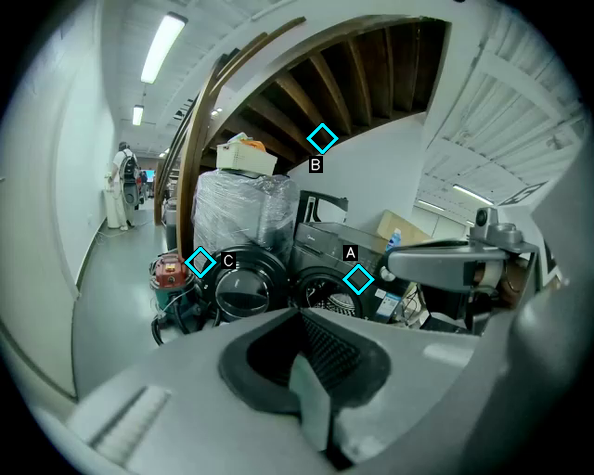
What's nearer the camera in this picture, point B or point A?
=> It's point A.
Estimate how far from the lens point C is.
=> About 0.881 meters from the camera.
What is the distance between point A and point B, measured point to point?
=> roughly 1.582 meters
